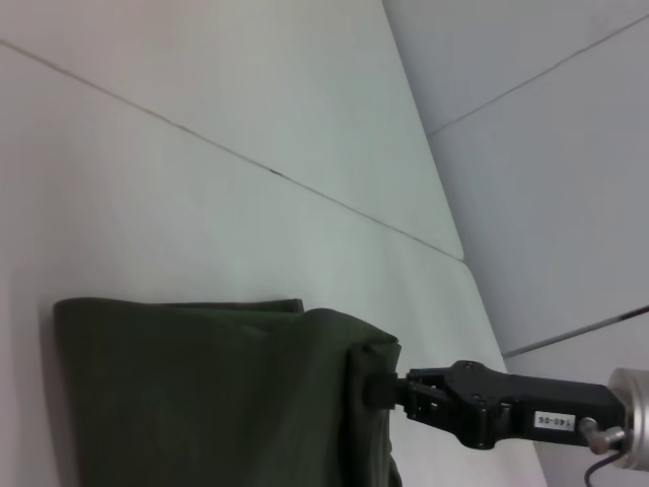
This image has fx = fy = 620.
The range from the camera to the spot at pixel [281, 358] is 39 centimeters.
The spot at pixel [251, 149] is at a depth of 53 centimeters.
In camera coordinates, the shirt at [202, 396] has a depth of 33 centimeters.
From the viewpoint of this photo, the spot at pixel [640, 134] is 84 centimeters away.
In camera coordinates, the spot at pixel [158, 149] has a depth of 43 centimeters.
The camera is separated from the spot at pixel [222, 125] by 51 centimeters.
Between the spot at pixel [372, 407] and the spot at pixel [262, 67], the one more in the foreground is the spot at pixel [372, 407].
